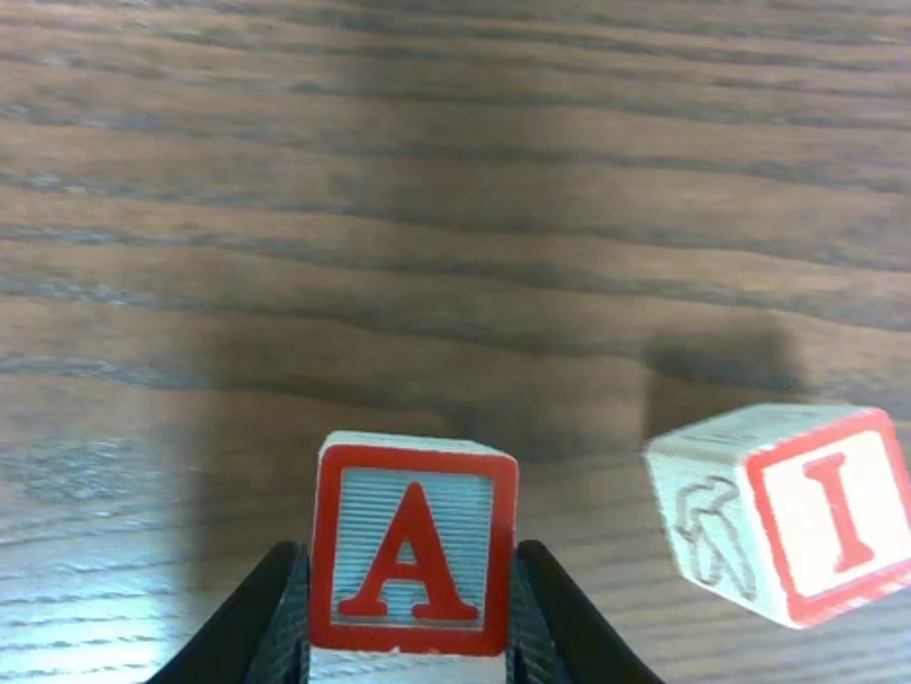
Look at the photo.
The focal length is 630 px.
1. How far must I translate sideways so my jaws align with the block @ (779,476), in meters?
Right 0.062 meters.
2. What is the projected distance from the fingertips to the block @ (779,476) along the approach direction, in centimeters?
1.2 centimeters.
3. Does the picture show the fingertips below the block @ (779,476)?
Yes.
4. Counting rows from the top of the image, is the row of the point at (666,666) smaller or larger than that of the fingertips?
Larger.
